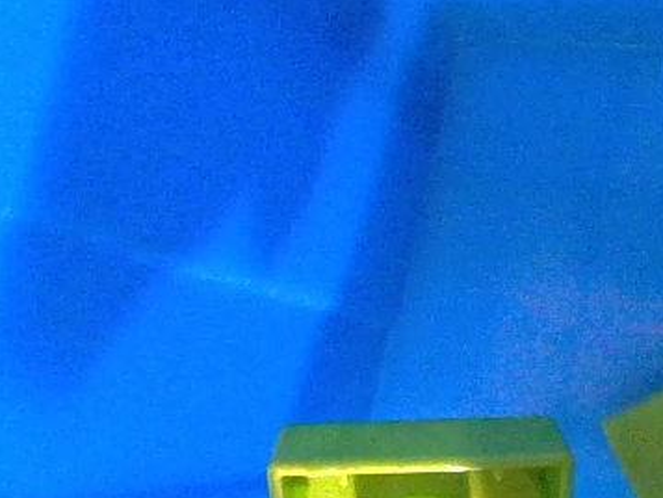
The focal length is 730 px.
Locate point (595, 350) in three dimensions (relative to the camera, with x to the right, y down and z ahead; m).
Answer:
(0.058, 0.022, 0.154)

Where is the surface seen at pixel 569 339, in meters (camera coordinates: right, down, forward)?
(0.053, 0.020, 0.157)

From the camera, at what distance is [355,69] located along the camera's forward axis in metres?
0.15

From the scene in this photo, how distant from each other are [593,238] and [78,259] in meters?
0.11

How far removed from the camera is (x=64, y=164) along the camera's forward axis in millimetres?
95

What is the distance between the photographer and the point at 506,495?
0.229ft

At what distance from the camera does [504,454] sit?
0.221ft

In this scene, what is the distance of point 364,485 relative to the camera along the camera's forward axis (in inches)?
2.82

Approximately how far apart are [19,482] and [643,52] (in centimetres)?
14.6

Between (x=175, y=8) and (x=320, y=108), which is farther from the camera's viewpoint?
(x=320, y=108)

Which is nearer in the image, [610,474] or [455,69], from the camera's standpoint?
[610,474]

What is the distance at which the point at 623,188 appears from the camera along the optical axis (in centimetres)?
15.7

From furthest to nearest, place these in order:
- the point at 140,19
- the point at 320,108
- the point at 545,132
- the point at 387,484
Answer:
the point at 545,132, the point at 320,108, the point at 140,19, the point at 387,484

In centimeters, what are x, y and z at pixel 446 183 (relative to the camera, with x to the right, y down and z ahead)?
(2.8, -1.6, 17.7)

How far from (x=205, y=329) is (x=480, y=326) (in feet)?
0.23

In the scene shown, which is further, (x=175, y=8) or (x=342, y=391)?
(x=342, y=391)

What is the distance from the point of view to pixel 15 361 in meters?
0.09

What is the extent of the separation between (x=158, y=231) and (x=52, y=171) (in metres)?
0.02

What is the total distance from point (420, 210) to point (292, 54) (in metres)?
0.06

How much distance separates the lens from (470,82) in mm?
177

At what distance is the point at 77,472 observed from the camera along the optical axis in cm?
10.1

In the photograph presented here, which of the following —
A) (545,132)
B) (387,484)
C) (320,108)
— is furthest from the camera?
(545,132)

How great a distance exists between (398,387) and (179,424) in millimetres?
68
